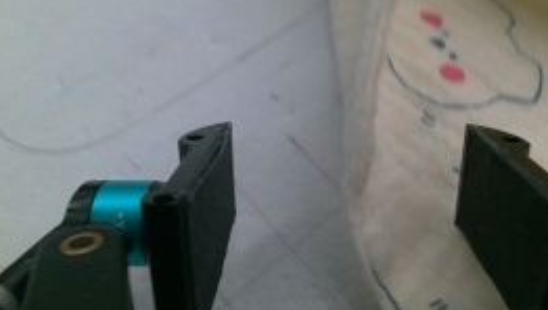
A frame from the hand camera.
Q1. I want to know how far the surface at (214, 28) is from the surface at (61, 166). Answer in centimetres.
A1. 6.3 cm

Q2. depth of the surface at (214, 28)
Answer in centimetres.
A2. 15.1 cm

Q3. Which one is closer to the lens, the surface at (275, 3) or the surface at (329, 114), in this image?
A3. The surface at (329, 114)

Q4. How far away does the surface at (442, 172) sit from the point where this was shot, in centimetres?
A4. 12.1 cm

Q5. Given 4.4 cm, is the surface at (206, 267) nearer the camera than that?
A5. No

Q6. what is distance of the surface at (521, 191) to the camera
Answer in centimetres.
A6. 7.3 cm

